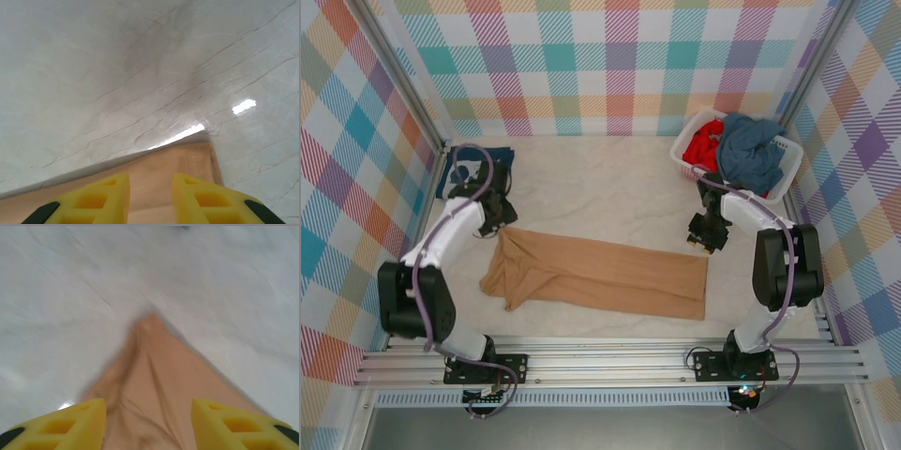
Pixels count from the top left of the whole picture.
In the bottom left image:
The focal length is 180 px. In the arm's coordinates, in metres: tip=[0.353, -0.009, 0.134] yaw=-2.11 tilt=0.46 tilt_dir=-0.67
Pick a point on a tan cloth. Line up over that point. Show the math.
Tan cloth: pixel (154, 380)
Spot straight below the gripper: (140, 369)
Offset right in the picture ~ 0.016 m
Offset up in the picture ~ -0.013 m
Picture right, in the arm's axes = (cos(yaw), sin(yaw)) = (cos(-2.11), sin(-2.11)) = (-0.513, -0.858)
Picture up, in the arm's axes = (-sin(yaw), cos(yaw)) = (0.858, -0.513)
Move = offset right * picture right + offset up * picture up = 0.016 * (-0.513, -0.858) + (-0.013) * (0.858, -0.513) = (-0.019, -0.007) m
Goal = tip + move = (0.353, -0.009) + (-0.019, -0.007) = (0.334, -0.016) m
Length of the move = sqrt((-0.019)**2 + (-0.007)**2) = 0.02025 m
Lined up before the move (within 0.02 m)? 0.02025 >= 0.02, so no
